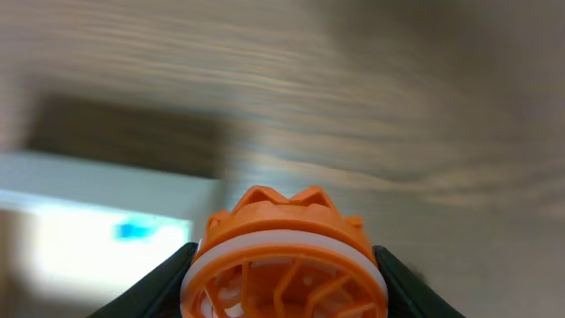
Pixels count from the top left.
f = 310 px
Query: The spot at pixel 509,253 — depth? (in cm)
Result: 28.2 centimeters.
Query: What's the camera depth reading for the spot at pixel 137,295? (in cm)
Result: The depth is 6.3 centimeters.
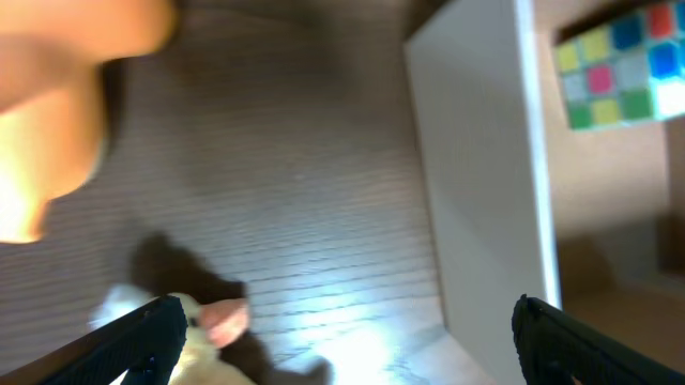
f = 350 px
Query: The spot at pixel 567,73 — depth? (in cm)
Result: 22.2 centimeters.
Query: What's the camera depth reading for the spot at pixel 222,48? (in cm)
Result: The depth is 18.9 centimeters.
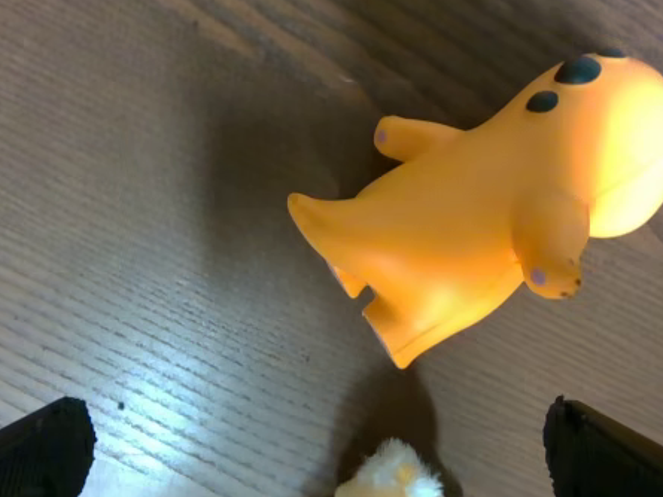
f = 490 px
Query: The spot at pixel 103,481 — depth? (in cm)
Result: 20.0 centimeters.
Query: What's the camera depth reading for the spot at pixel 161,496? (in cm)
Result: The depth is 20.4 centimeters.
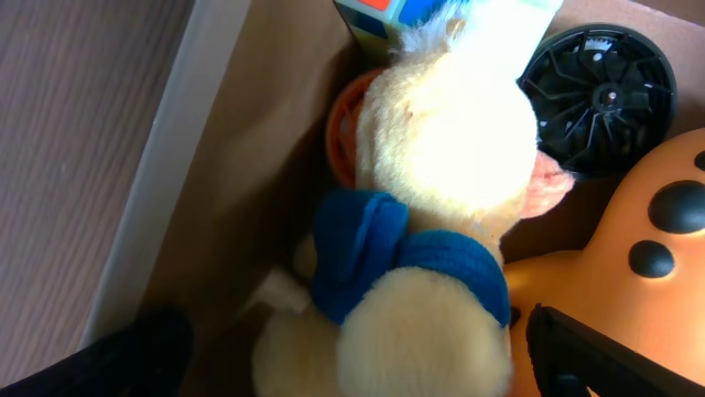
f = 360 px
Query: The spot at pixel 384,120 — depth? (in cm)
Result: 9.1 centimeters.
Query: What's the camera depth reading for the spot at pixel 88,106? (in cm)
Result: The depth is 18.7 centimeters.
